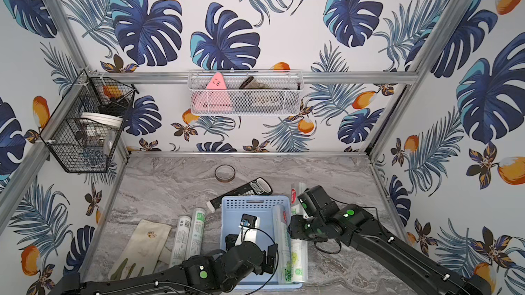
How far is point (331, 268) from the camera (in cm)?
89.9
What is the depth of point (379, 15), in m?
0.825
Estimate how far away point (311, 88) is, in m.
1.021
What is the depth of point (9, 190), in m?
0.607
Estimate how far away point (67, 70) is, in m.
0.864
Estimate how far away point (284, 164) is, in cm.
120.3
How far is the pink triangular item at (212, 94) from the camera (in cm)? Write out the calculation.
Physical size: about 12.2 cm
Edge pixels: (212, 76), (212, 113)
Size in pixels = 113 - 76 = 37 px
Focal length: about 260 px
Distance = focal length * physical size / size in pixels = 260 * 12.2 / 37 = 85.7 cm
